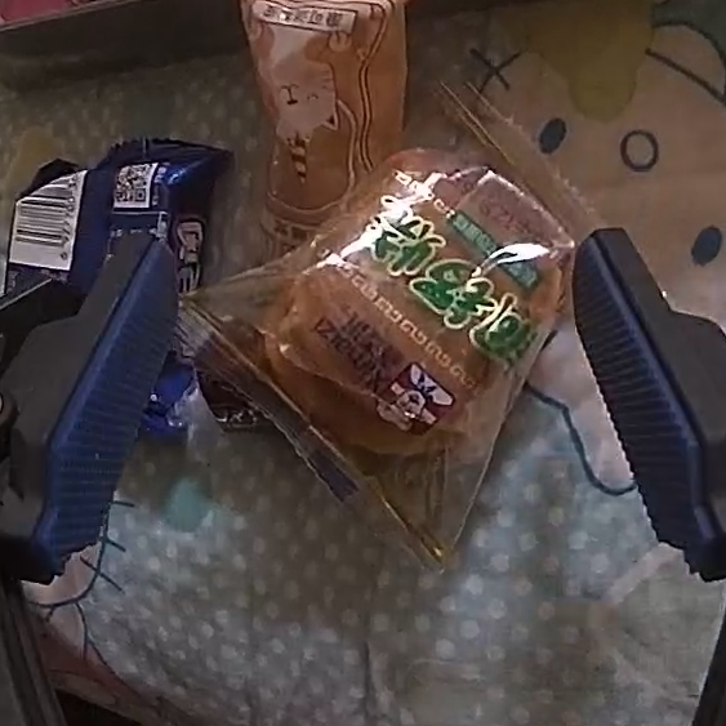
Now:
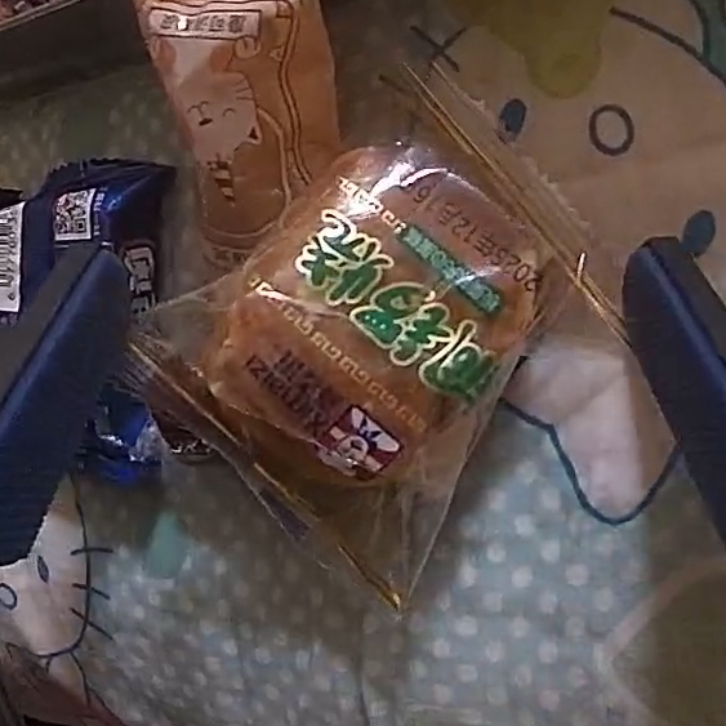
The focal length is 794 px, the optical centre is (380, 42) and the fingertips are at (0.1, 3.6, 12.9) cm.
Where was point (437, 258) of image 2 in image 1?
[481, 241]
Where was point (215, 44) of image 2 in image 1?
[312, 35]
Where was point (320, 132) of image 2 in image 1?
[385, 127]
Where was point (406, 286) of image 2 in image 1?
[456, 263]
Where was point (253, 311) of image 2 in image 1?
[322, 279]
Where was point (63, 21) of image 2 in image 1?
[145, 11]
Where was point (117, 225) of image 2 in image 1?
[176, 197]
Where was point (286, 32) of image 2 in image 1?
[375, 34]
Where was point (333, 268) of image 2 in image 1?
[393, 244]
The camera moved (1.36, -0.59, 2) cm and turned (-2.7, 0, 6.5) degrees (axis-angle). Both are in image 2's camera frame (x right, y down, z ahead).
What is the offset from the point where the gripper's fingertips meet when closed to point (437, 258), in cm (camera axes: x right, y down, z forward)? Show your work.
Match in image 1: (481, 241)
Lens distortion: small
Corrected for the turn = (481, 241) rotated by (2.7, 0, -6.5) degrees = (500, 189)
Parallax in y = 189 − 258 = -69 px
Pixels from centre = 189 − 42 = 147 px
Depth = (focal length × move down − pixels from centre × move ahead) / parallax = (794 × (-0.59) − 147 × 2) / (-69) = (-468.46 − 294) / (-69) = -762.46 / (-69) = 11.1 cm
Right of the camera = (x − centre x) × depth / focal length = (437 − 380) × 11.1 / 794 = 0.8 cm
Down from the camera = (y − centre y) × depth / focal length = (258 − 42) × 11.1 / 794 = 3.0 cm
From the fingertips = (right, down, depth) − fingertips = (0.8, 3.0, 11.1) − (0.1, 3.6, 12.9) = (0.7, -0.6, -1.8) cm
Is that point where the fingertips would close? maybe
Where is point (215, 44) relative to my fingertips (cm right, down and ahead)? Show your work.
Match in image 1: (312, 35)
Lens distortion: small
Corrected for the turn = (312, 35) rotated by (2.7, 0, -6.5) degrees = (309, 5)
Parallax in x = 309 − 215 = 94 px
Pixels from centre = 309 − 380 = -71 px
Depth = (focal length × move right − pixels from centre × move ahead) / parallax = (794 × 1.36 − (-71) × 2) / 94 = (1079.84 − (-142)) / 94 = 1221.84 / 94 = 13.0 cm
Right of the camera = (x − centre x) × depth / focal length = (215 − 380) × 13.0 / 794 = -2.7 cm
Down from the camera = (y − centre y) × depth / focal length = (44 − 42) × 13.0 / 794 = 0.0 cm
From the fingertips = (right, down, depth) − fingertips = (-2.7, 0.0, 13.0) − (0.1, 3.6, 12.9) = (-2.8, -3.6, 0.1) cm
Is that point where the fingertips would close? no
